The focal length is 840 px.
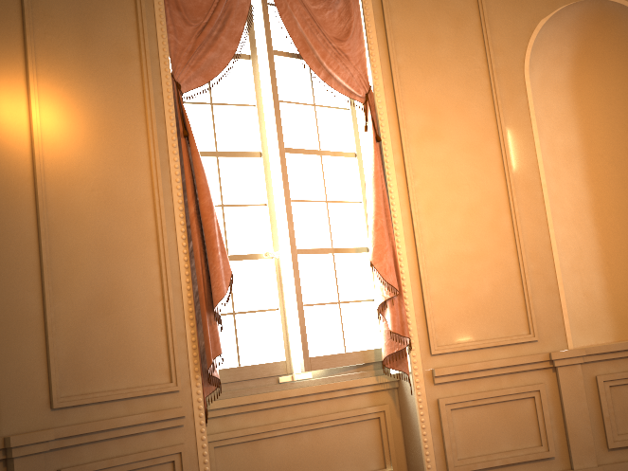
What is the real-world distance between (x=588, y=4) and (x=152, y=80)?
9.66ft

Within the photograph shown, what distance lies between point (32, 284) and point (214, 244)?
95cm

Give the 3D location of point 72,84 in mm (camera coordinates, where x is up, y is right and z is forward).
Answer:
(747, -1192, 4270)

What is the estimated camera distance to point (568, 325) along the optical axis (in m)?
5.16

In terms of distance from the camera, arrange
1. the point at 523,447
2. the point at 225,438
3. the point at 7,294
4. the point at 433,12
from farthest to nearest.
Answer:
1. the point at 433,12
2. the point at 523,447
3. the point at 225,438
4. the point at 7,294

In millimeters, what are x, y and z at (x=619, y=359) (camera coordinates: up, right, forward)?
(-775, 1905, 5110)

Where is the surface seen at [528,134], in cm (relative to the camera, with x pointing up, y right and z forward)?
(66, 139, 535)

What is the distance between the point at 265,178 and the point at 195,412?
1475 mm

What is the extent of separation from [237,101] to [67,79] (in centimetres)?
116

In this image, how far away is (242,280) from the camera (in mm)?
4937

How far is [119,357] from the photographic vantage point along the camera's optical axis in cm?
417

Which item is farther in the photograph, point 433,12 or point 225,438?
point 433,12

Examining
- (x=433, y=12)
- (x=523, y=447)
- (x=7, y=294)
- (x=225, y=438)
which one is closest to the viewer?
(x=7, y=294)

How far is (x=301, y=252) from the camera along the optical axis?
5018 mm

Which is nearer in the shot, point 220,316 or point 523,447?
point 220,316

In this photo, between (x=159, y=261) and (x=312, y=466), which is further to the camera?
(x=312, y=466)

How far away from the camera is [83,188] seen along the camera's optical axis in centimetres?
421

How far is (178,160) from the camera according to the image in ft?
15.1

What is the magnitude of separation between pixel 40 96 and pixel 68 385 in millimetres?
1370

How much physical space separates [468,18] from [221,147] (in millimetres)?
1860

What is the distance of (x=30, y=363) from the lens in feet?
12.5

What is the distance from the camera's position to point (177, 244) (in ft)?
14.8

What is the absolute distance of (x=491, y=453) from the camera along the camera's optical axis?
16.5ft
